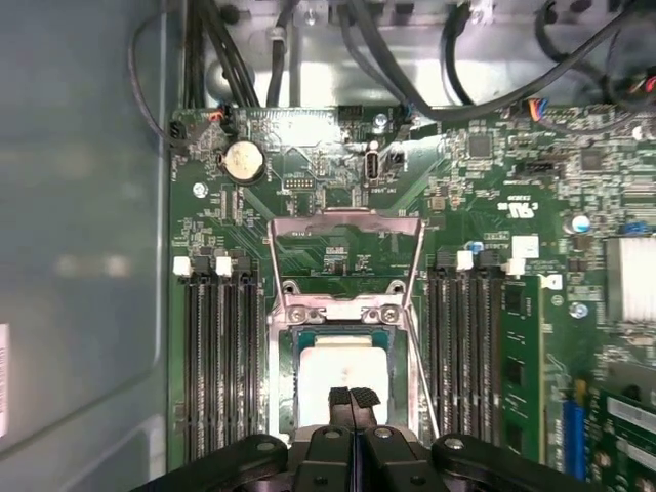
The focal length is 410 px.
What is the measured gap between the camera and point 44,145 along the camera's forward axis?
0.125 metres

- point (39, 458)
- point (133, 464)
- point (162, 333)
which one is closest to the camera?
point (39, 458)

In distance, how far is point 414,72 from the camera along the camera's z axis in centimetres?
22.8

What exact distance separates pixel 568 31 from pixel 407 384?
0.217 meters

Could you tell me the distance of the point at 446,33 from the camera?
226 millimetres

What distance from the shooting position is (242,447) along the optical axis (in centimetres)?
10.2

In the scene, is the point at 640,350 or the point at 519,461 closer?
the point at 519,461

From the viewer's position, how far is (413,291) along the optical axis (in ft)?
0.681

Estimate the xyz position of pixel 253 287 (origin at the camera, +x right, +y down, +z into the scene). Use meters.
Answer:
(-0.037, 0.019, 0.208)

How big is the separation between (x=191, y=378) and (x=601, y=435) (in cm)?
19.5

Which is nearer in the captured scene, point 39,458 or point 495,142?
point 39,458

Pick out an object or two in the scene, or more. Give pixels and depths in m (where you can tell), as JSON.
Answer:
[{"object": "cpu cover", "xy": [344, 216]}, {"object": "thin locking lever", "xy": [422, 379], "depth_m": 0.205}]

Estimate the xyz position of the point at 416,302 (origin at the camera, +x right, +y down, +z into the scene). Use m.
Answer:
(0.047, 0.027, 0.208)

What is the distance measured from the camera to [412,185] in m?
0.211

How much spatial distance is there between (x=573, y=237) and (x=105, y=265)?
0.723ft

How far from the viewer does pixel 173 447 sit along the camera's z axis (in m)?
0.206

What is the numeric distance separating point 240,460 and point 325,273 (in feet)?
0.398

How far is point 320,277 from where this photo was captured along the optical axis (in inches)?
8.26
